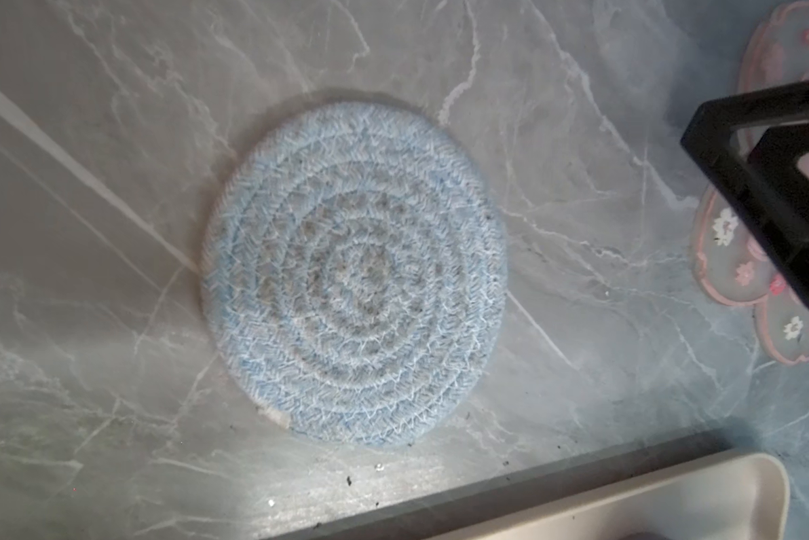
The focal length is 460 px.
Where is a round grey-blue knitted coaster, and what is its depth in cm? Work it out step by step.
Location: (354, 248)
Edges: (203, 253), (505, 291)
Size in the image = √((505 - 203)² + (291 - 253)²) = 304 px
True size ≈ 10.4 cm
Distance = focal length × true size / size in the image = 460 × 10.4 / 304 = 15.7 cm
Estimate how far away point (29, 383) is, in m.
0.131
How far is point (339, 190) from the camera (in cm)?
14.2
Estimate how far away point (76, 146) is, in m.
0.123
